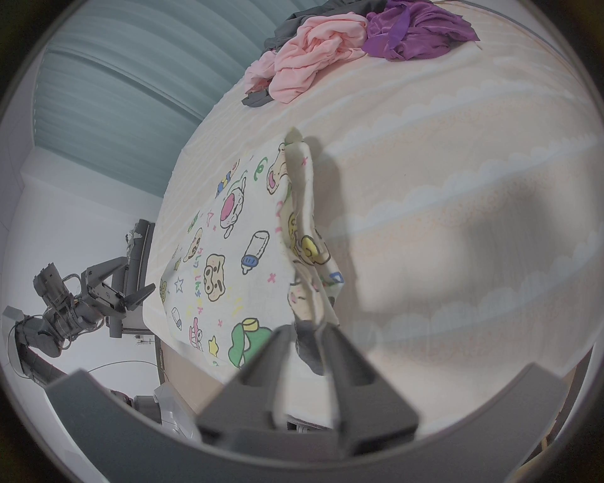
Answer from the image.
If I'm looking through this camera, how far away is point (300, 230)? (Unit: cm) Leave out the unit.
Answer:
9.4
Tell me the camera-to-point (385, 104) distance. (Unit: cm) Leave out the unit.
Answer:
11.8
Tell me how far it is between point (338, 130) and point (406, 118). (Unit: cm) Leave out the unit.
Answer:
6.6
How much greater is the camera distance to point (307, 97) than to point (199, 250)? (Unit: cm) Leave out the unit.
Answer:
3.1
